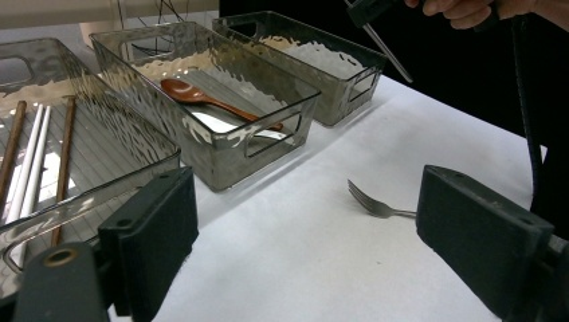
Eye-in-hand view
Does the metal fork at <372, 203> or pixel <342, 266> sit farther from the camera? metal fork at <372, 203>
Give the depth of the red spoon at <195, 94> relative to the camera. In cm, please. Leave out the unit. 39.8
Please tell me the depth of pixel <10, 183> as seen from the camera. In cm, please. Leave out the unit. 26.5
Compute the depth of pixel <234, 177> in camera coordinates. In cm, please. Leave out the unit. 30.0
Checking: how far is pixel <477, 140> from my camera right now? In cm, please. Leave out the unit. 47.3
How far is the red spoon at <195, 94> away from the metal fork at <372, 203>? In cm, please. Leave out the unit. 27.0
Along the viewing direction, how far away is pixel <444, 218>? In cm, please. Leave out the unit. 8.6
